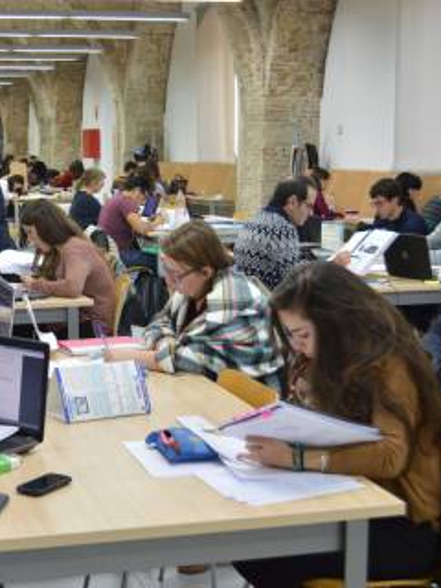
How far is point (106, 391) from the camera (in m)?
3.29
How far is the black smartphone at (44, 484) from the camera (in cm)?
257.6
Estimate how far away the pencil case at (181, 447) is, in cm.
278.7
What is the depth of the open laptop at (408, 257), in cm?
630.1
